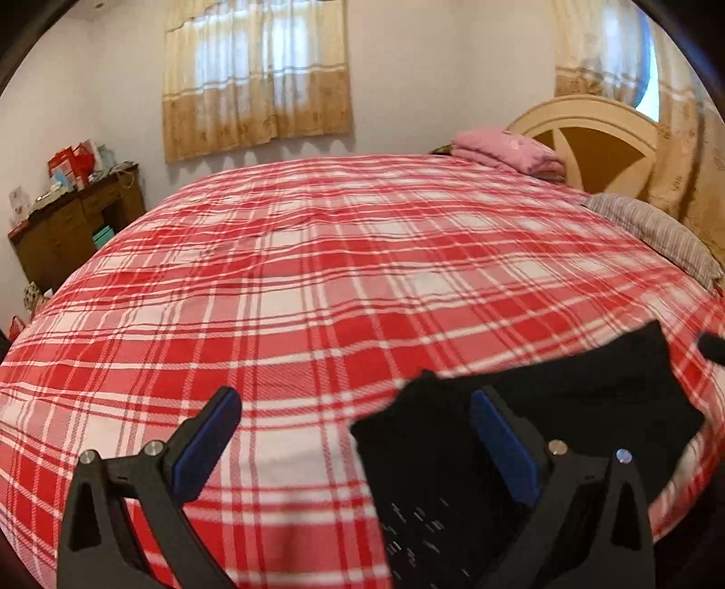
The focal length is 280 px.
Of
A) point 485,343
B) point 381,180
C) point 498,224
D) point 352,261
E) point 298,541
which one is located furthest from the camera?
point 381,180

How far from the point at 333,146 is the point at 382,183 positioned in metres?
1.54

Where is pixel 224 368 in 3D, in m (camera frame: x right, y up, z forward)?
(-0.108, -0.049, 0.213)

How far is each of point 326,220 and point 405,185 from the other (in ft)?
1.09

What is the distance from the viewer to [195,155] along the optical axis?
164.0 centimetres

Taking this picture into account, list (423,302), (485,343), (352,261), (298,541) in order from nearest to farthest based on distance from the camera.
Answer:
(298,541) → (485,343) → (423,302) → (352,261)

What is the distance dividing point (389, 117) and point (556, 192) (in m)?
1.57

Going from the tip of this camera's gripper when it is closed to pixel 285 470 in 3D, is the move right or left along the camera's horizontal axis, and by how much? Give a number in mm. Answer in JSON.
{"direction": "left", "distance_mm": 42}

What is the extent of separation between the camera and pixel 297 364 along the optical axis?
0.720 feet

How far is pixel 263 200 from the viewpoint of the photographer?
0.60 m

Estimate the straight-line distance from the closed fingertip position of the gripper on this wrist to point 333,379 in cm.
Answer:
8.0

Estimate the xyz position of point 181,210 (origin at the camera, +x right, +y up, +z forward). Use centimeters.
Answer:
(-42.8, 24.7, 56.6)

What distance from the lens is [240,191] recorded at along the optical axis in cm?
71.1

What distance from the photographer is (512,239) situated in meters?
0.41

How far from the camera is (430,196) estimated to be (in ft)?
1.94

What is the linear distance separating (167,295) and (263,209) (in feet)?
1.03

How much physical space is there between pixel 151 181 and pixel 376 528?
2597 mm

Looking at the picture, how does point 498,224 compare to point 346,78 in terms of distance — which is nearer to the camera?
point 498,224

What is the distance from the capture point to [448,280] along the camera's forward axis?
31.3 cm

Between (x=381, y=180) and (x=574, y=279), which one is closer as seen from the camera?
(x=574, y=279)

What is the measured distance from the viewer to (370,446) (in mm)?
155

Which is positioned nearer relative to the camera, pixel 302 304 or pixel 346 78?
pixel 302 304

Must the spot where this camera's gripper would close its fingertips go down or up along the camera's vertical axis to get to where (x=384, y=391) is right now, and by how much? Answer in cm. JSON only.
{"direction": "down", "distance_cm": 2.5}

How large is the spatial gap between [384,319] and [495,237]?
291mm

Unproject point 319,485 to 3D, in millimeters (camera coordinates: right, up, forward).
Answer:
(-20, -105, 141)

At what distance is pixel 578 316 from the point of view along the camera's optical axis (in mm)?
247

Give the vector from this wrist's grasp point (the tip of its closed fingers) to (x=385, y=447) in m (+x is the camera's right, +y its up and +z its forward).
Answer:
(0.020, -0.048, 0.021)
